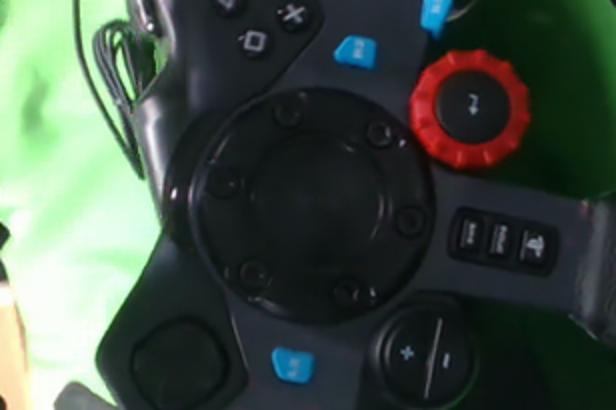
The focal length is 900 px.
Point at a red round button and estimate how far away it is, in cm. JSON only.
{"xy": [471, 115], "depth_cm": 26.7}
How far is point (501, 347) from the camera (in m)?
0.310
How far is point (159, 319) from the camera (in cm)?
25.6
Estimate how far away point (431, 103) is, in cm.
26.7
